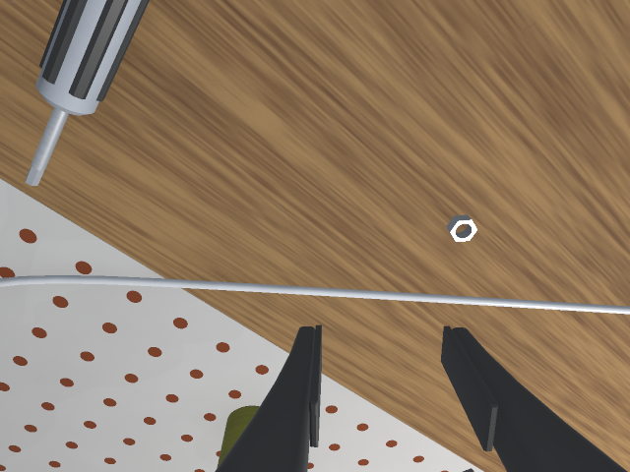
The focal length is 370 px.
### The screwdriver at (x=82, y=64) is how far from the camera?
14.6 centimeters.

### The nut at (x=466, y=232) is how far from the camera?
20.7 centimeters.

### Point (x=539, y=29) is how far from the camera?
16.3 centimeters.

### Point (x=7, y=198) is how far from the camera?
19.6 centimeters.

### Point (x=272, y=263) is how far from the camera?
21.7 centimeters.

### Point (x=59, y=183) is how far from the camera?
19.3 centimeters.

